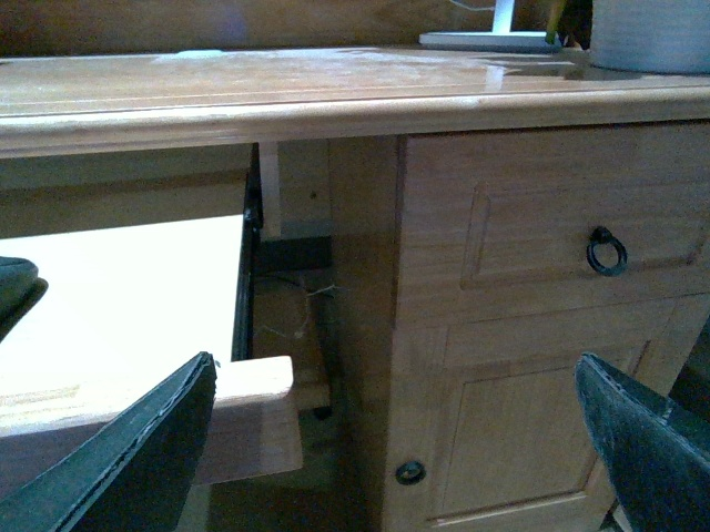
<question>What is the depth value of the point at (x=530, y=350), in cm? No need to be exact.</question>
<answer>49 cm.</answer>
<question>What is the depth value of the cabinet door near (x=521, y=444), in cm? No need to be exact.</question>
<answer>59 cm.</answer>
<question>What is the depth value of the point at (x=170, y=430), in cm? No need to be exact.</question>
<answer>8 cm.</answer>
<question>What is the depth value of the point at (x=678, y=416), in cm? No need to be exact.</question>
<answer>8 cm.</answer>
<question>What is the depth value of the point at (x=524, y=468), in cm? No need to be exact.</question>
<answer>62 cm.</answer>
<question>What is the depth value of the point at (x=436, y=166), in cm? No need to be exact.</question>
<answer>35 cm.</answer>
